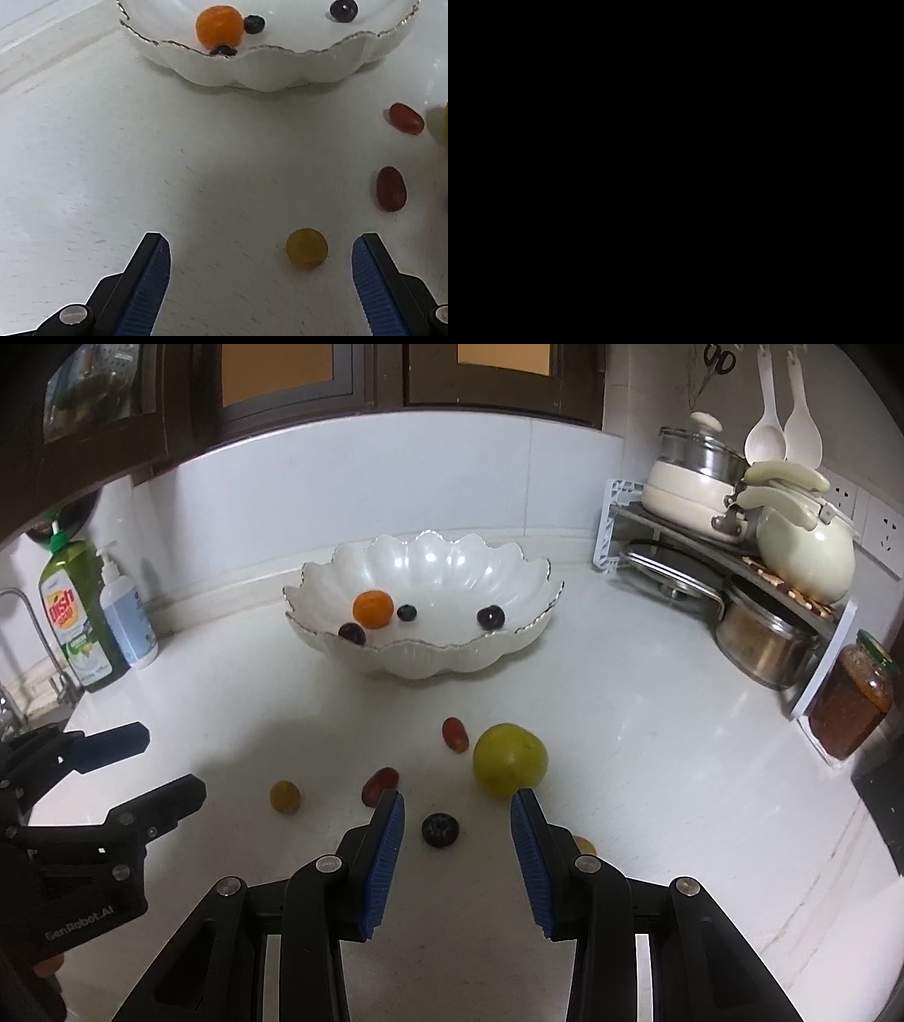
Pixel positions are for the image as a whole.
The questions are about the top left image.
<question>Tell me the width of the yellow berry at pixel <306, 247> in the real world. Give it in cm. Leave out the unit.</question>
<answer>2.2</answer>
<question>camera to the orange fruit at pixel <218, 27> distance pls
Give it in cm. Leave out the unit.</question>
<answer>33.2</answer>
